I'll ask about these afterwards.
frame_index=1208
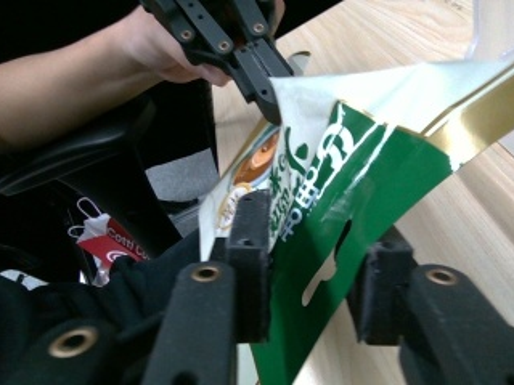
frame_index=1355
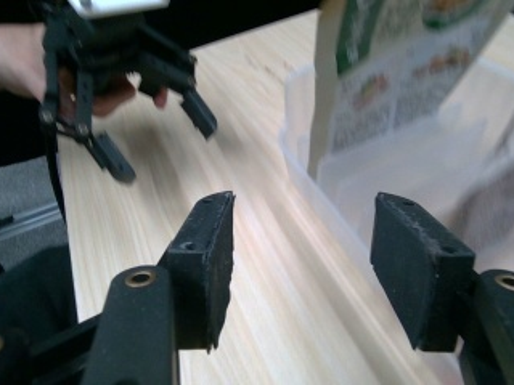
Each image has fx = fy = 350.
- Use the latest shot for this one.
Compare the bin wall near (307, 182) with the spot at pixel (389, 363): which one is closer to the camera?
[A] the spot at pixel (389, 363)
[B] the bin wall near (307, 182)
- A
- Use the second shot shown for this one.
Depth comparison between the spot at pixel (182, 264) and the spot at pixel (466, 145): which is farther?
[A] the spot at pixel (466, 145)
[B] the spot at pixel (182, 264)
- A
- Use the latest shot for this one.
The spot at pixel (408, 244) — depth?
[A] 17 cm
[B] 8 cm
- B
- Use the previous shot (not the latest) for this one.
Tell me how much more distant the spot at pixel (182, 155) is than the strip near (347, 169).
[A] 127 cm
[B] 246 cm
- A
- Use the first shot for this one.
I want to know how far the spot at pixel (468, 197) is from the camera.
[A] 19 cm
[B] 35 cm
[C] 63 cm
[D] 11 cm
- A
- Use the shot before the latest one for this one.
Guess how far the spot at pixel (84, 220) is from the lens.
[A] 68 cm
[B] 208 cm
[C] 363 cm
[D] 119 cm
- D
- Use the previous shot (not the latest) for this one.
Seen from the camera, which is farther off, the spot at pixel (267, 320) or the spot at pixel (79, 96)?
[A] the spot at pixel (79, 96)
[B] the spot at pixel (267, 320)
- A
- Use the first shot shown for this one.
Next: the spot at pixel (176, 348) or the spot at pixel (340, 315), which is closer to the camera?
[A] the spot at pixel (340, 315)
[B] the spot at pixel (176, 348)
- B
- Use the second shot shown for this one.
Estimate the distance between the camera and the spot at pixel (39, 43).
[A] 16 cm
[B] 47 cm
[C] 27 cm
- C
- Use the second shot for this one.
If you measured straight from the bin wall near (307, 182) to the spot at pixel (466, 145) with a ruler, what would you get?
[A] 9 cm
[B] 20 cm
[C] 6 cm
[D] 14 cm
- D
